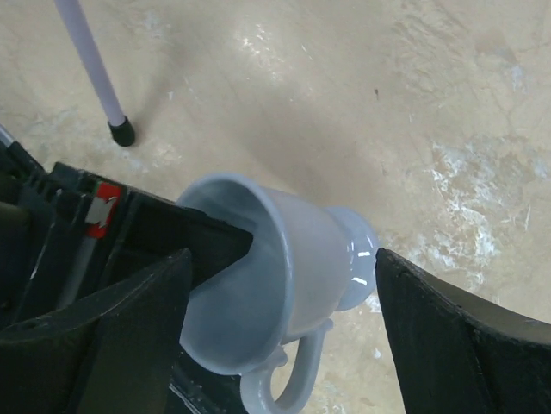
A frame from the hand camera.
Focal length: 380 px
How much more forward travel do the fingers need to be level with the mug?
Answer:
1.9 centimetres.
